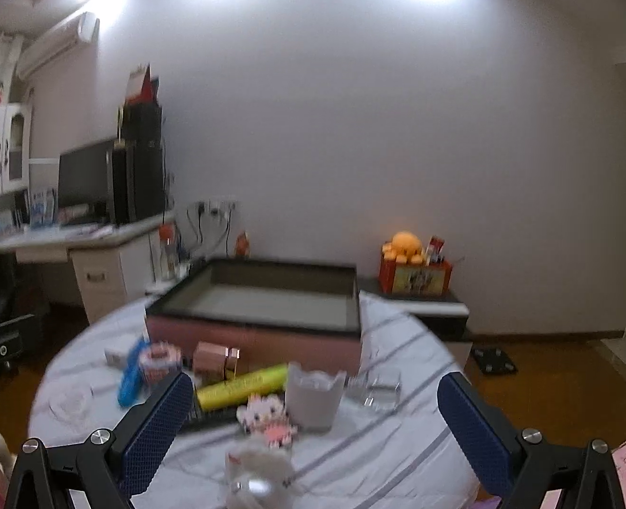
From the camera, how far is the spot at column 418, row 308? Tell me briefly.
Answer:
About 1189 millimeters from the camera.
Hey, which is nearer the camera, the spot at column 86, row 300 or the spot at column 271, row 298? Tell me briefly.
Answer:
The spot at column 271, row 298.
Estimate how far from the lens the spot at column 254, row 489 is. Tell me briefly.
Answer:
141 millimeters or so.
